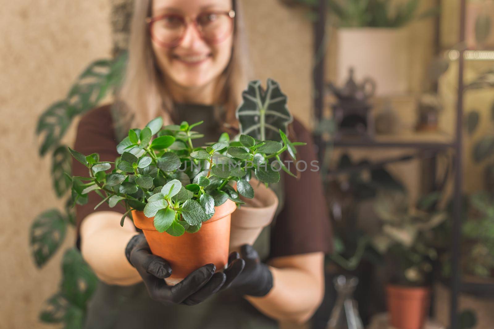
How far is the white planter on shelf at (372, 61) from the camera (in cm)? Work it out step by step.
Edge pixels: (336, 62), (407, 61)
Actual size ≈ 24.9 cm
Size in the image = √((407 - 336)² + (62 - 61)²) = 71 px
Focal length ≈ 420 px
Distance from the camera = focal length × actual size / size in the image = 420 × 24.9 / 71 = 147.3 cm
